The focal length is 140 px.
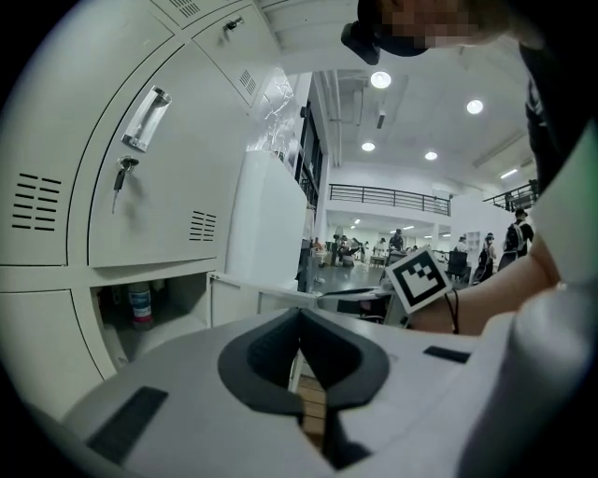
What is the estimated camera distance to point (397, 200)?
17.198 ft

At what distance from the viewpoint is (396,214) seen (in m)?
5.26

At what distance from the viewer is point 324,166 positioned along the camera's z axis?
533.8 centimetres

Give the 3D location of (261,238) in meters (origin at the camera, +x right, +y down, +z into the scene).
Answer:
(-0.104, -0.001, 0.401)

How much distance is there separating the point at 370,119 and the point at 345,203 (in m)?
3.36

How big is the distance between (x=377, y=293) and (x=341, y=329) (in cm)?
12.6

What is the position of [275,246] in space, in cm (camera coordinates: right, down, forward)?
(-7.8, 2.9, 50.2)

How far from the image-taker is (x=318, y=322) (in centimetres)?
8.3

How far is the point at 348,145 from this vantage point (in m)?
5.05

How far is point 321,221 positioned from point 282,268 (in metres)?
4.78

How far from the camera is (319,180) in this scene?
17.268 feet

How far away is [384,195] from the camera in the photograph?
5.41 m

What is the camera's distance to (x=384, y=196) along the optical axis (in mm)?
5413

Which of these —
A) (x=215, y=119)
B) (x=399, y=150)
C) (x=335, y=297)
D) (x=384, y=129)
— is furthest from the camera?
(x=399, y=150)

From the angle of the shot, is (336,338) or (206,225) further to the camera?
(206,225)

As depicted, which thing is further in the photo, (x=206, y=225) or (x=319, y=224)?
(x=319, y=224)

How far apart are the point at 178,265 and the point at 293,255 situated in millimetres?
561
